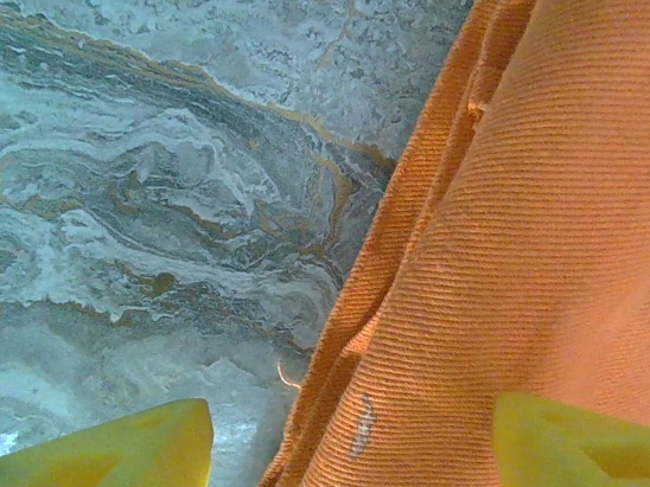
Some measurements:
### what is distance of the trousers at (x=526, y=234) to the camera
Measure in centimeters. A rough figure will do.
9

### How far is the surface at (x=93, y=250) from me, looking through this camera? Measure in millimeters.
104

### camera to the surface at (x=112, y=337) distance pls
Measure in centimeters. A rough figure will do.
11

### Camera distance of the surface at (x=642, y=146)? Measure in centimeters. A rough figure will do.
9

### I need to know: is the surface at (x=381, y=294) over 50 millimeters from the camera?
Yes

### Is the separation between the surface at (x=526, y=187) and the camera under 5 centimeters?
No

